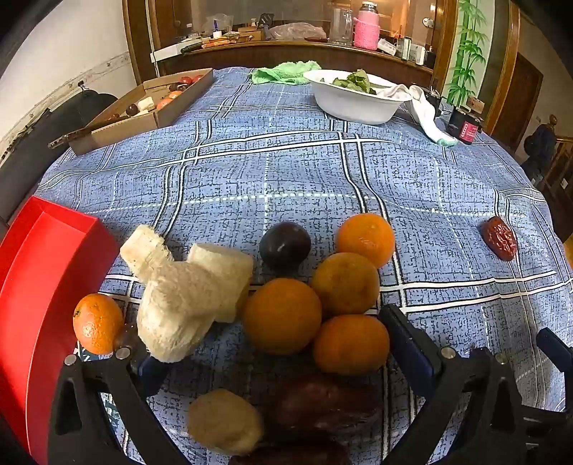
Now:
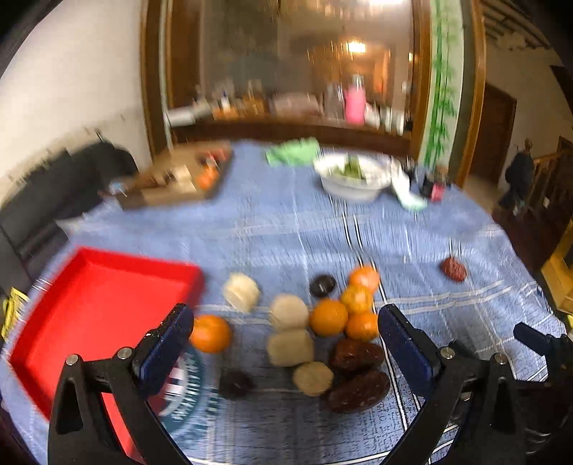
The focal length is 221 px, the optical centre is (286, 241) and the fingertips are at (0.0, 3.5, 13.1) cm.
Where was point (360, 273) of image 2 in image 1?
[360, 224]
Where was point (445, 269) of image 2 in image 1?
[489, 234]
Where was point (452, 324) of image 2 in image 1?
[494, 331]
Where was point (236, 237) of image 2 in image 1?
[175, 167]
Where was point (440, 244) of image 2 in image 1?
[483, 194]
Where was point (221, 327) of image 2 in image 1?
[97, 315]
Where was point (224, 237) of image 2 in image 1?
[160, 169]
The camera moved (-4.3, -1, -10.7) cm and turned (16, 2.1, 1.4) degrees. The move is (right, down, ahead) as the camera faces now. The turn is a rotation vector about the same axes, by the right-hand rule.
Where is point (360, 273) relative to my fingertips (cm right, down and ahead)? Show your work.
Same point in image 1: (360, 224)
Lens distortion: too large to triangulate
Depth by eye ≈ 22.2 cm
Right of the camera ≈ 7.8 cm
Down from the camera ≈ 3.4 cm
From the fingertips = (right, down, depth) − fingertips = (7.8, 3.4, 22.2) − (0.0, 3.5, 13.1) = (7.8, -0.1, 9.1) cm
Is that point where the fingertips would close? no
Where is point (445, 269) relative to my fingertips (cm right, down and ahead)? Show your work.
Same point in image 1: (489, 234)
Lens distortion: too large to triangulate
Depth by eye ≈ 24.2 cm
Right of the camera ≈ 21.7 cm
Down from the camera ≈ 3.8 cm
From the fingertips = (right, down, depth) − fingertips = (21.7, 3.8, 24.2) − (0.0, 3.5, 13.1) = (21.7, 0.3, 11.1) cm
Is that point where the fingertips would close? no
